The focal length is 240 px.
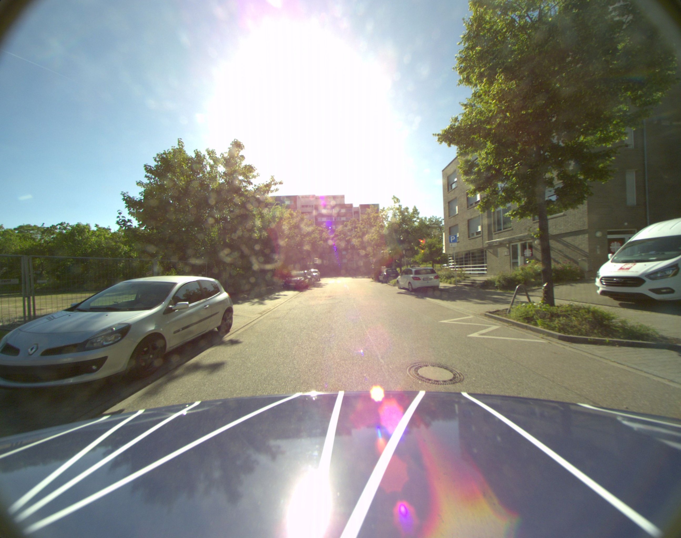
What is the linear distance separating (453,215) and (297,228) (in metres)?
18.5

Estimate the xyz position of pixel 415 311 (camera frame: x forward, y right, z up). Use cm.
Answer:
(910, 280, -151)

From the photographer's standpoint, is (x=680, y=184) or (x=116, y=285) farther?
(x=116, y=285)

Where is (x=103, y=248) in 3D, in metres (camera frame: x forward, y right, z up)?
(31.50, -31.34, 3.12)

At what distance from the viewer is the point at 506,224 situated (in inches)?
720

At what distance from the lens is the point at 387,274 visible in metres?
23.5

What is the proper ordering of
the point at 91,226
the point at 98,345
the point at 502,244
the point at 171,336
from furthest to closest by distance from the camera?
the point at 91,226 → the point at 502,244 → the point at 171,336 → the point at 98,345

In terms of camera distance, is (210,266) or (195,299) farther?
(210,266)

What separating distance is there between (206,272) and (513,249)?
66.2ft

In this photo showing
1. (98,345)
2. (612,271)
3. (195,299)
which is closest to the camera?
(98,345)

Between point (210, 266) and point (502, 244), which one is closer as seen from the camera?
point (210, 266)

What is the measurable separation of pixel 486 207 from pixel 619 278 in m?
4.34

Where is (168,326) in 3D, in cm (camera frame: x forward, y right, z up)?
(409, -298, -93)

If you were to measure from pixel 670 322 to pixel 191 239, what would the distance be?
16205 millimetres

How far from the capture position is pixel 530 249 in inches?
631

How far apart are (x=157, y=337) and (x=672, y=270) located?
40.2ft

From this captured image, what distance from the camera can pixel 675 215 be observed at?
12.0m

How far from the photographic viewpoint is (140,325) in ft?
11.9

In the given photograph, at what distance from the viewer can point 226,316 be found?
6.13 metres

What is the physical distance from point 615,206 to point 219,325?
18.3 metres

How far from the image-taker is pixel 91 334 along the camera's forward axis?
331cm

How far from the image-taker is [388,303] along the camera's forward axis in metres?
11.0

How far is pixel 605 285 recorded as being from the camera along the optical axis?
752 cm
